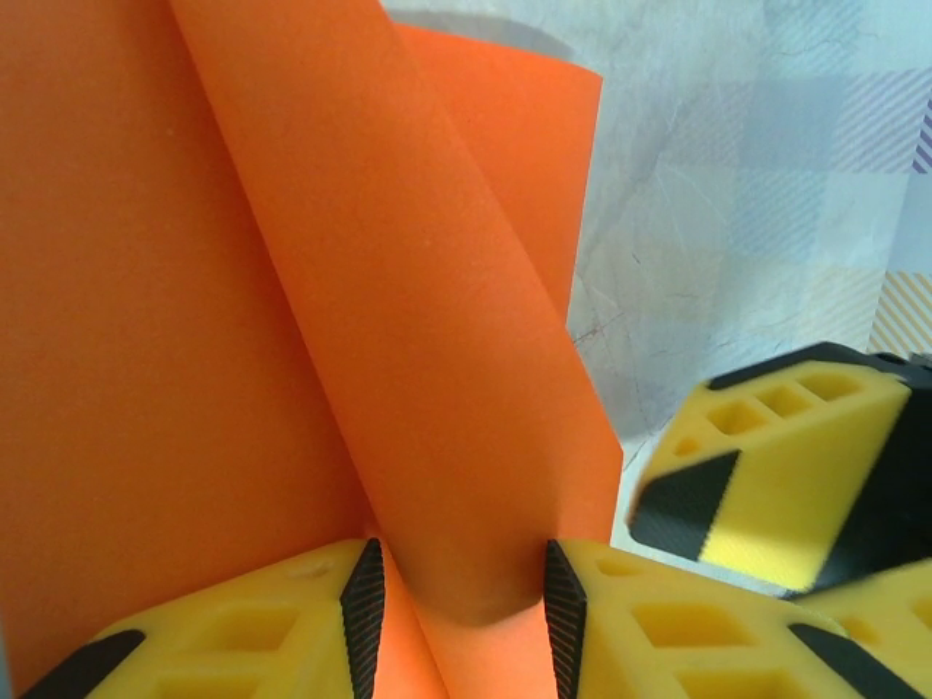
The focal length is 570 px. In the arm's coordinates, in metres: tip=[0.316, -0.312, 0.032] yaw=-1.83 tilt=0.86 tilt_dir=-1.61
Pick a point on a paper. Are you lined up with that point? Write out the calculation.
Paper: at (439, 439)
Spot straight below the gripper: (462, 567)
Offset right in the image ~ -0.006 m
Offset up in the image ~ 0.025 m
Image right, in the arm's axes = (cos(yaw), sin(yaw)) = (cos(-1.83), sin(-1.83)) = (-0.256, -0.967)
Image up, in the arm's axes = (-sin(yaw), cos(yaw)) = (0.967, -0.256)
Move = offset right * image right + offset up * image up = -0.006 * (-0.256, -0.967) + 0.025 * (0.967, -0.256) = (0.026, -0.001) m
Target = tip + move = (0.316, -0.312) + (0.026, -0.001) = (0.342, -0.313) m
Distance to move = sqrt(0.026**2 + (-0.001)**2) = 0.026 m
Lined up (within 0.02 m)? 0.026 >= 0.02, so no
